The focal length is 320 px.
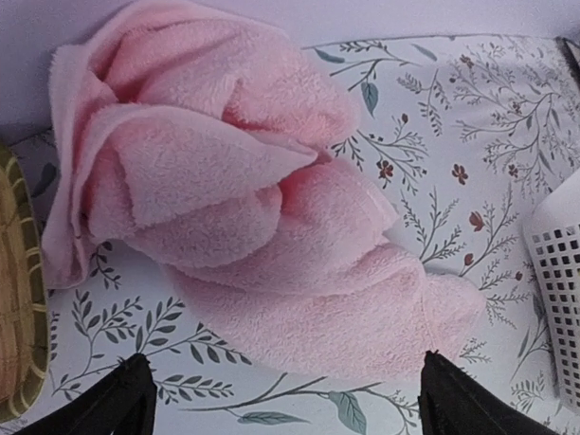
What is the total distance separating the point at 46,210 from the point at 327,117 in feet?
0.593

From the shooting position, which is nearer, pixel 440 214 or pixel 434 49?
pixel 440 214

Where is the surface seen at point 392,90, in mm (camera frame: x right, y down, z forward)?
(84, -103, 240)

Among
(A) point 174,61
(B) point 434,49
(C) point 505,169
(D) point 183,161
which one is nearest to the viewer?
(D) point 183,161

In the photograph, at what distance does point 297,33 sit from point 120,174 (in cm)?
16.9

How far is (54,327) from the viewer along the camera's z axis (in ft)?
0.488

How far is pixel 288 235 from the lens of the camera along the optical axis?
0.145 meters

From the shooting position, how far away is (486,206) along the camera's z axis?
23.0cm

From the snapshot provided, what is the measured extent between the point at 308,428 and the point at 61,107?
0.684 feet

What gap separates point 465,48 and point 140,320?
38.7 centimetres

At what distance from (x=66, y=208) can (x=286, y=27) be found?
18.2 centimetres

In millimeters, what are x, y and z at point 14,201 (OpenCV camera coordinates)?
(-153, -8, 135)

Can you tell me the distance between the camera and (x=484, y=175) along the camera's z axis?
238mm

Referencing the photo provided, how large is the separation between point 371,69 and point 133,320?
25.1 cm

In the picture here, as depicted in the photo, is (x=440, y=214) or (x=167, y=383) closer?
(x=167, y=383)

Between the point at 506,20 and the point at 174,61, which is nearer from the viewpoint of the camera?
the point at 174,61

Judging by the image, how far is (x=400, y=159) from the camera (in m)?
0.223

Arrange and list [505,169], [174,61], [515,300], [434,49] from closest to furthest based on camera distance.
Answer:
[174,61] < [515,300] < [505,169] < [434,49]

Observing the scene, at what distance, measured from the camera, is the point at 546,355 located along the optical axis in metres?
0.208

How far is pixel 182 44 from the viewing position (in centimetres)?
13.7

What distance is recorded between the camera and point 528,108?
0.284 metres

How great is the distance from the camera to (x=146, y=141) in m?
0.111

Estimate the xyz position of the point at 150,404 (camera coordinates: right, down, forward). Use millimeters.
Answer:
(-45, 61, 87)
